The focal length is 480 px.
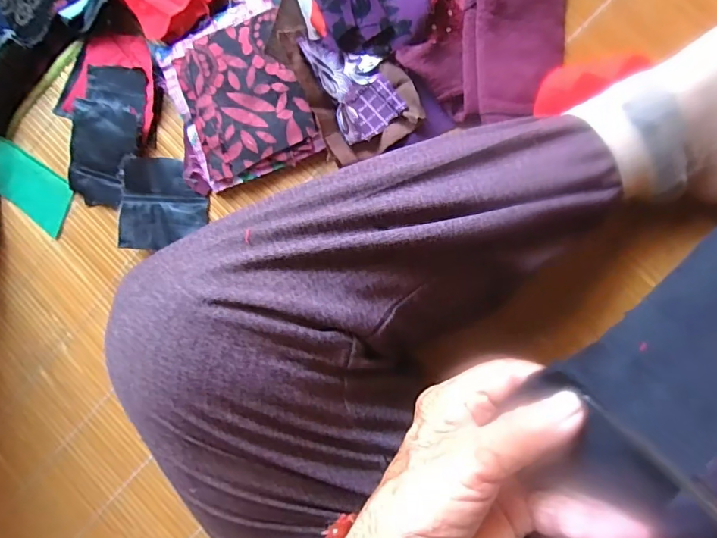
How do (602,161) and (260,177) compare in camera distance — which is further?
(260,177)

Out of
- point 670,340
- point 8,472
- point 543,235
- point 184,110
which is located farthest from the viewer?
point 8,472

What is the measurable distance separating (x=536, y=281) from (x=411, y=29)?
0.671 feet

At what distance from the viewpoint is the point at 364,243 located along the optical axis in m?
0.243

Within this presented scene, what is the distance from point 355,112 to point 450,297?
162mm

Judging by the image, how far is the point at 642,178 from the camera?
0.292 metres

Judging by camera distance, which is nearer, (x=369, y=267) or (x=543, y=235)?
(x=369, y=267)

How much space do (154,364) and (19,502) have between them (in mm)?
344

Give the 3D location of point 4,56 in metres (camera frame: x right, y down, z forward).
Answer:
(-0.284, -0.171, 0.378)

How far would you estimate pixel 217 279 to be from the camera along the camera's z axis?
228mm

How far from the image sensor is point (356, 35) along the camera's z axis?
344 mm

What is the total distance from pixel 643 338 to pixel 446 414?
96mm

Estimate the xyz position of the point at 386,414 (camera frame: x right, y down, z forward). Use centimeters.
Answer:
(1.6, 8.2, 27.7)

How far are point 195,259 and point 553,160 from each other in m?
0.211

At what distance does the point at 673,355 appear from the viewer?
0.212m

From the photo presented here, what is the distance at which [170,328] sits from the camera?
0.222 metres

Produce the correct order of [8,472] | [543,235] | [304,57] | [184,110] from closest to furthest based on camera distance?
[543,235] → [304,57] → [184,110] → [8,472]

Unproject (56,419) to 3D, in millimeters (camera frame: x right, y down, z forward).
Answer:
(-270, 134, 440)

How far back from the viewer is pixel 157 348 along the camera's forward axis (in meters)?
0.223

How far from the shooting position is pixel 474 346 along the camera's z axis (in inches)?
12.86

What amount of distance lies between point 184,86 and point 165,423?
0.834 feet

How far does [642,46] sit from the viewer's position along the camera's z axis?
33.2 cm
